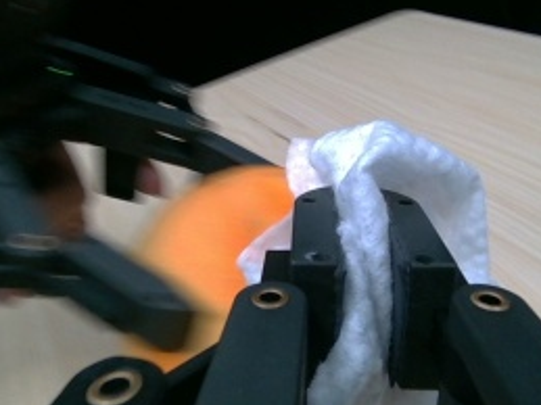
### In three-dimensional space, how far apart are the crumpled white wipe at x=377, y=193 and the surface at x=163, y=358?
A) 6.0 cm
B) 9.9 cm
A)

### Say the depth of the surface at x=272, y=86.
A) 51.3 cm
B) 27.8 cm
A)

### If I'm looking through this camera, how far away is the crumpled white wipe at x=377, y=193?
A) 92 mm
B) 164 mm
A)

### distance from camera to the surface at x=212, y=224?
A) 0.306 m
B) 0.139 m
B)

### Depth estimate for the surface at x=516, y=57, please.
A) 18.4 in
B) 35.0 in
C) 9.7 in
A)

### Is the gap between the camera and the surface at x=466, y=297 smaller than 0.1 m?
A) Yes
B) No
A)

